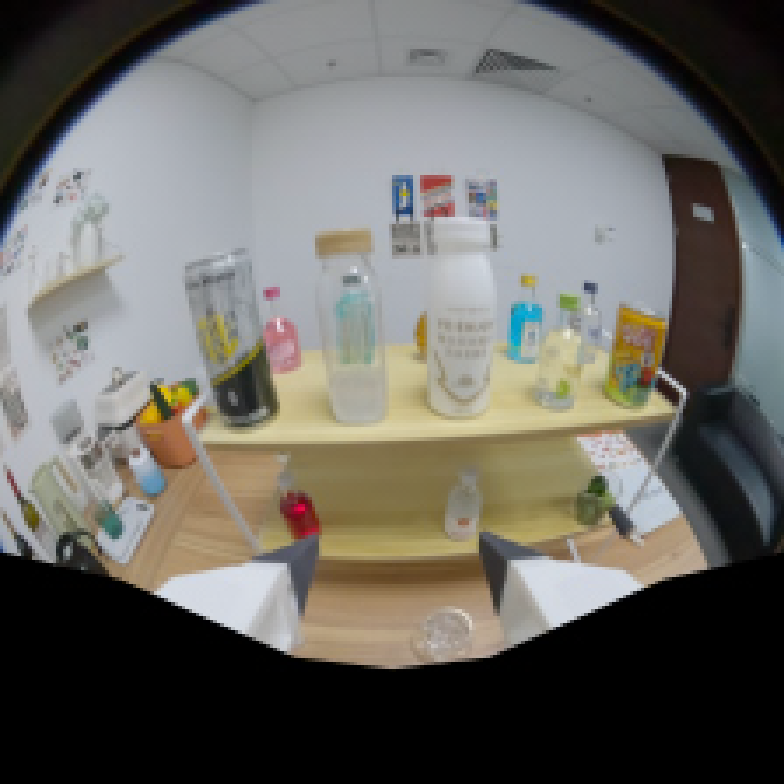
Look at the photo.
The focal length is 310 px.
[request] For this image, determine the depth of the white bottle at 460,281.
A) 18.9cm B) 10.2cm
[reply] A
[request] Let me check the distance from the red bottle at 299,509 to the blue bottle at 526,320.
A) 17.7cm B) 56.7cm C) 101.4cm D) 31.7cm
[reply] D
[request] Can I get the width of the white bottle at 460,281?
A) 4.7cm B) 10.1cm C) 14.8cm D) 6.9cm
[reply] A
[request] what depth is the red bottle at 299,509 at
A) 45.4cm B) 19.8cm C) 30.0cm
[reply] C
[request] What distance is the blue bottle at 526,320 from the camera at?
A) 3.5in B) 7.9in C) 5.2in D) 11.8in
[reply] D
